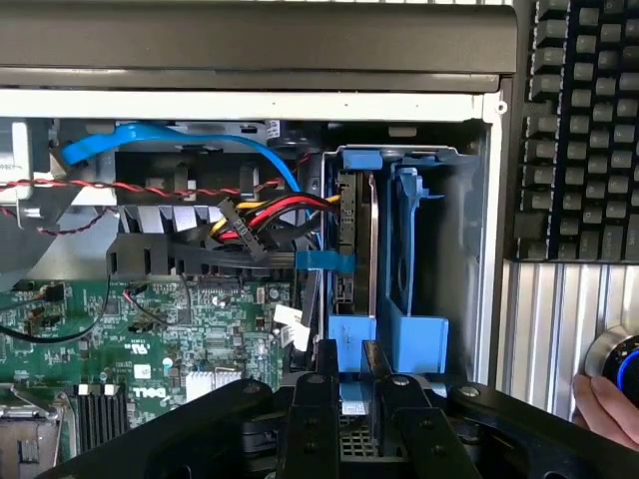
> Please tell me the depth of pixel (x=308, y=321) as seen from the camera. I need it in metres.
0.26 m
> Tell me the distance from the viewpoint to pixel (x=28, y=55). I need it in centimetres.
15 cm
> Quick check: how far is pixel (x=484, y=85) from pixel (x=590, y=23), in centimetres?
21 cm
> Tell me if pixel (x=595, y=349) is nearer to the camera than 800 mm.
yes
